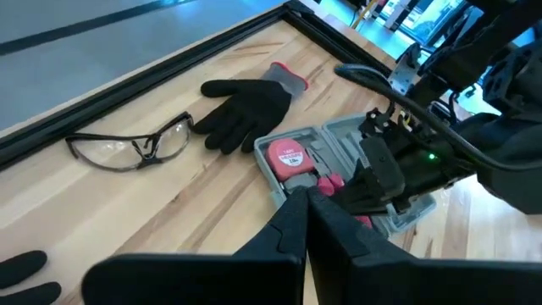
Depth ordering question: the spot at pixel (281, 263) in front of the red tape measure near (288, 154) relative to the camera?
Yes.
Under 2m from the camera, the spot at pixel (104, 56)?
Yes.
Which one's nearer, the spot at pixel (444, 89) or the spot at pixel (74, 18)?
Looks like the spot at pixel (444, 89).
Tell me which of the spot at pixel (476, 220) and the spot at pixel (145, 13) is more distant from the lens.
The more distant is the spot at pixel (145, 13).
If I'm looking through this camera, how far away is the spot at pixel (436, 17)?
Roughly 2.644m.
